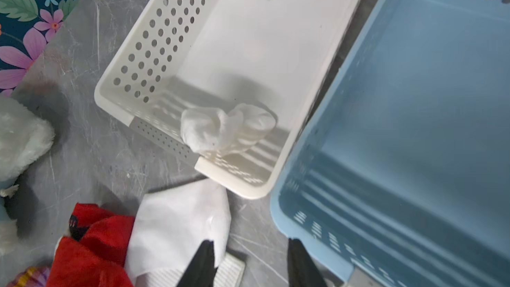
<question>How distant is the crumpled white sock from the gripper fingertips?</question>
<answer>11.3 cm</answer>
